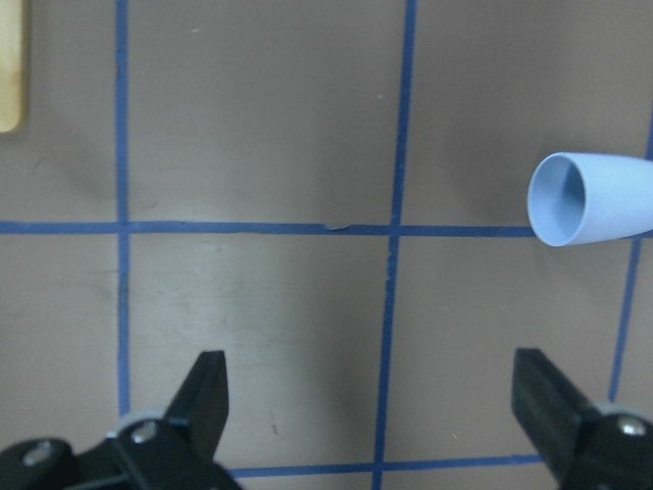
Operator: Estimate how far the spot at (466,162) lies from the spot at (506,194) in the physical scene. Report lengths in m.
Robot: 0.049m
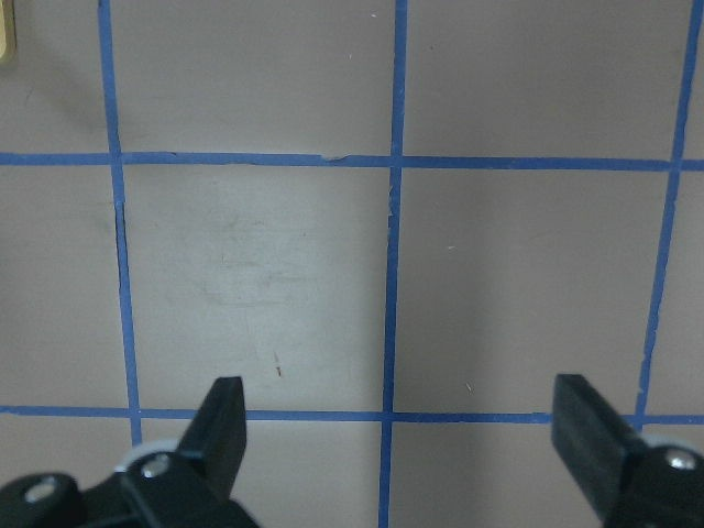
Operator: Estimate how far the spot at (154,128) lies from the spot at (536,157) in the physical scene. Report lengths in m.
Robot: 0.321m
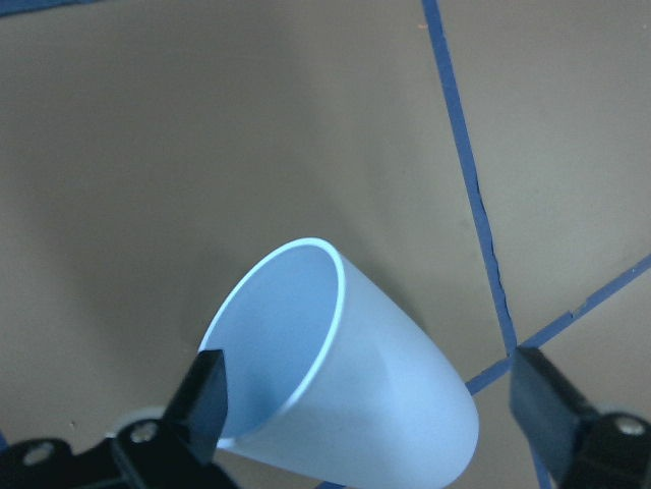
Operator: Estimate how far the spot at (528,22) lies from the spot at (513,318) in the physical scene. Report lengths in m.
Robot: 0.170m
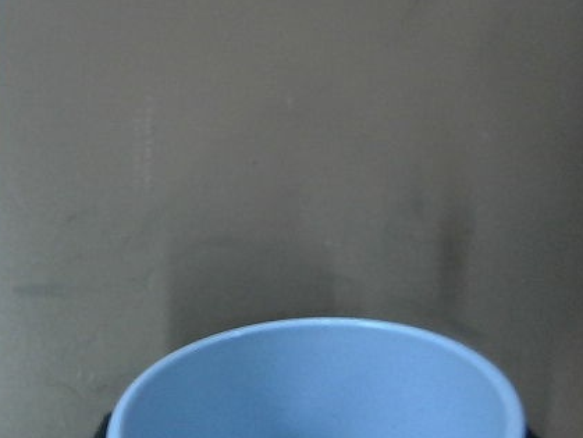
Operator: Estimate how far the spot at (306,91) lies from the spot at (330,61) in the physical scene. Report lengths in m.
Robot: 0.010m
